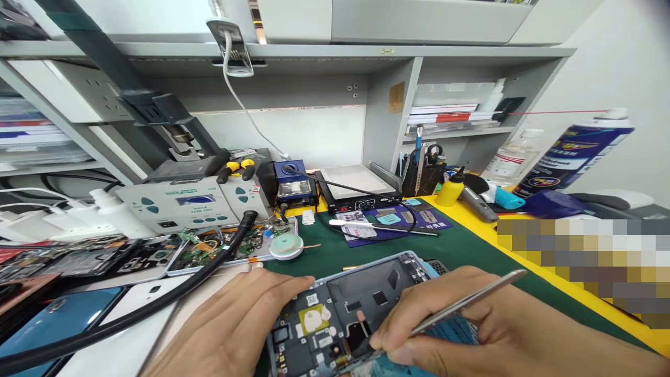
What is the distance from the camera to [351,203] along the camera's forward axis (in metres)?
0.34

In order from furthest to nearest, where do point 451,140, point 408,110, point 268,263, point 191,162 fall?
point 451,140 → point 408,110 → point 191,162 → point 268,263

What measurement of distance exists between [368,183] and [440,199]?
0.17 m

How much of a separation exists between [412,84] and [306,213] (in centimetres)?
36.9

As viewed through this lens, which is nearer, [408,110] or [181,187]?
[181,187]

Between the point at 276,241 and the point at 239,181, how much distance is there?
0.450 ft

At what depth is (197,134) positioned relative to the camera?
26.9 cm

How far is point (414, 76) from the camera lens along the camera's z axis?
0.925ft

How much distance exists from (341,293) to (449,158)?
631 millimetres

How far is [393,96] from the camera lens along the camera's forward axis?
334 millimetres

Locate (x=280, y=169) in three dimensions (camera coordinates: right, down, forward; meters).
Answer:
(-0.122, -0.060, 0.391)

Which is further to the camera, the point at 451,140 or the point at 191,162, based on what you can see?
the point at 451,140

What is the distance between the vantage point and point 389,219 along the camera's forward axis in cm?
32.4

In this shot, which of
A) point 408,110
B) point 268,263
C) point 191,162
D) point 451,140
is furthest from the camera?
point 451,140

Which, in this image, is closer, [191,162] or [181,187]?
[181,187]

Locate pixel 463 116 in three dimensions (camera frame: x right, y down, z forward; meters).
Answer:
(0.271, -0.198, 0.345)

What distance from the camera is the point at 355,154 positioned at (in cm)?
55.3

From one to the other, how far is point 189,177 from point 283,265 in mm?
224

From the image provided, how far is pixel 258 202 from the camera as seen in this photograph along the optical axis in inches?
11.38

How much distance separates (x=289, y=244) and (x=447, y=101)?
1.503 ft

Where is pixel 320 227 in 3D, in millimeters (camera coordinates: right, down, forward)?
(-23, 98, 316)

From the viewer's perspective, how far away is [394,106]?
0.34m

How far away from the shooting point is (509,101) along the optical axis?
0.40 metres
